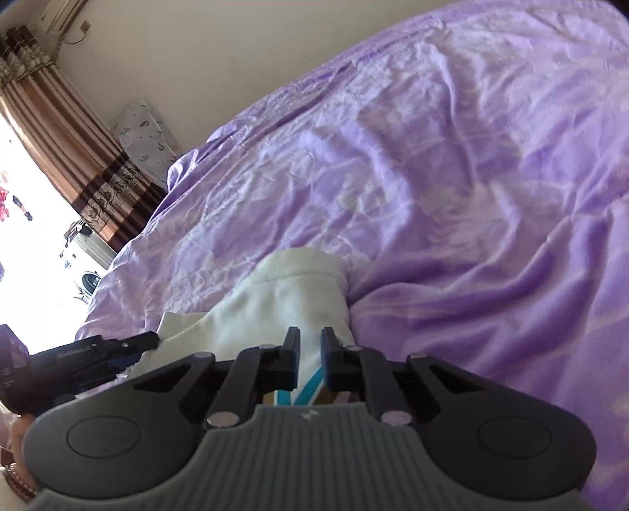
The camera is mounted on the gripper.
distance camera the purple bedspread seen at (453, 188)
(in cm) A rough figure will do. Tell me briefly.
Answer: The purple bedspread seen at (453, 188) sits 22cm from the camera.
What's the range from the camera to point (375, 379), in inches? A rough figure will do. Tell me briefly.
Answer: In this image, the depth of point (375, 379) is roughly 3in.
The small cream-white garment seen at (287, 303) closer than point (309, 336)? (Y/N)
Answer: N
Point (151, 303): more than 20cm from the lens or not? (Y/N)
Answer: Y
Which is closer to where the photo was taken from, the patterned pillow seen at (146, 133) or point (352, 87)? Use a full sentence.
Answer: Out of the patterned pillow seen at (146, 133) and point (352, 87), closest to the camera is point (352, 87).
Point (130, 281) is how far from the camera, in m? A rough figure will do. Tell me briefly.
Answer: Point (130, 281) has a depth from the camera of 0.47m.
